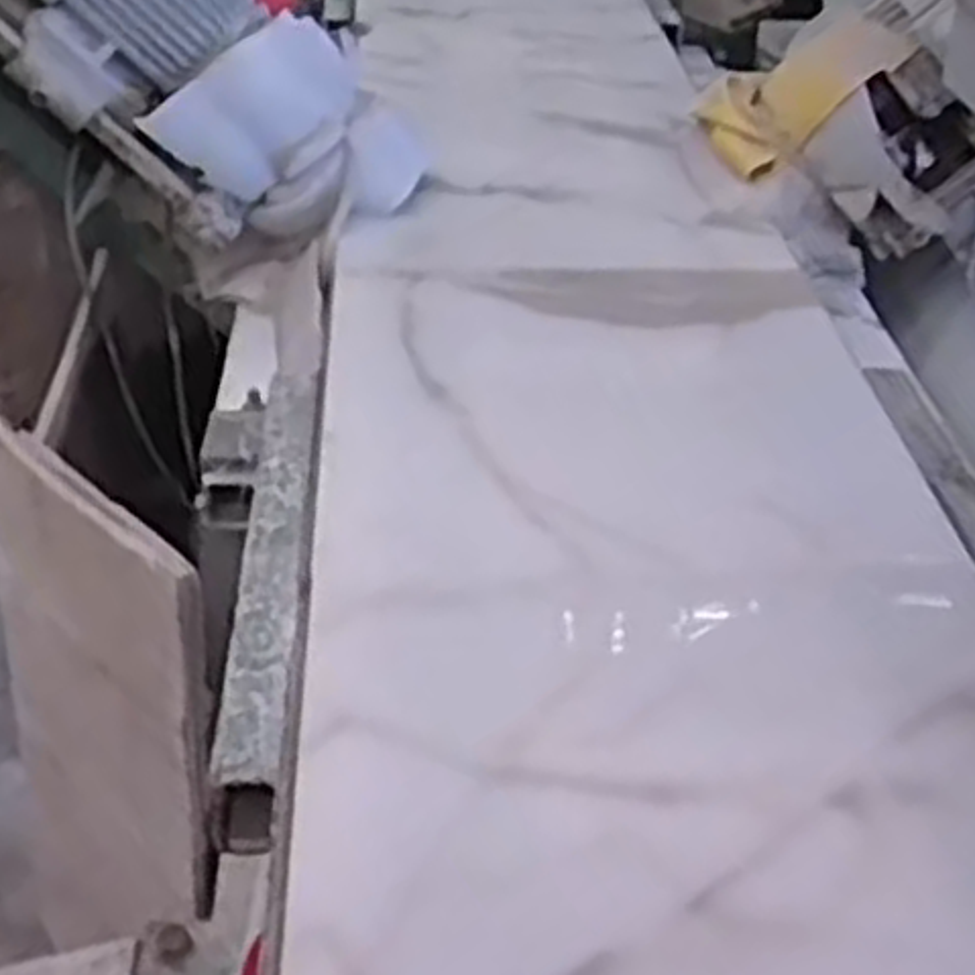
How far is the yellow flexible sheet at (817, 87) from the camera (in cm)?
144.9
